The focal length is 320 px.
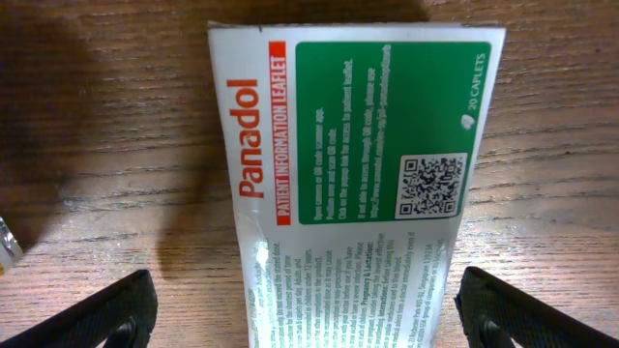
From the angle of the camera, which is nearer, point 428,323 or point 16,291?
point 428,323

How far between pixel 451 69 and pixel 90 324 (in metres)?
0.09

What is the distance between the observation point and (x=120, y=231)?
97 millimetres

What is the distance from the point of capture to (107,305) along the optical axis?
0.241 feet

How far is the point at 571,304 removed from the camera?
117 mm

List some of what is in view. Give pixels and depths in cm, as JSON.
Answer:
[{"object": "box", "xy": [349, 145], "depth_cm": 5.9}]

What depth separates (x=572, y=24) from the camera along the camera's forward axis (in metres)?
0.08

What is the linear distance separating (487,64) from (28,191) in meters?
0.12

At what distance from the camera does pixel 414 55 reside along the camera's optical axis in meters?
0.05

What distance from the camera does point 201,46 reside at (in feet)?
0.26

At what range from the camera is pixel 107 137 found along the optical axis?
8.6 cm

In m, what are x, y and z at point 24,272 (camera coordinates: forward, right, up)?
(0.101, -0.093, -0.031)

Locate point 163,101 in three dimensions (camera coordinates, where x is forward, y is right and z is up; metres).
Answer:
(0.082, -0.039, 0.020)

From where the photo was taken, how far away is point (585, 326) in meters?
0.06

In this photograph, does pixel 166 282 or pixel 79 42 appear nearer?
pixel 79 42

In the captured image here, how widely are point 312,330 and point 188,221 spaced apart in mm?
49

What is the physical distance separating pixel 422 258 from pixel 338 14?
61mm
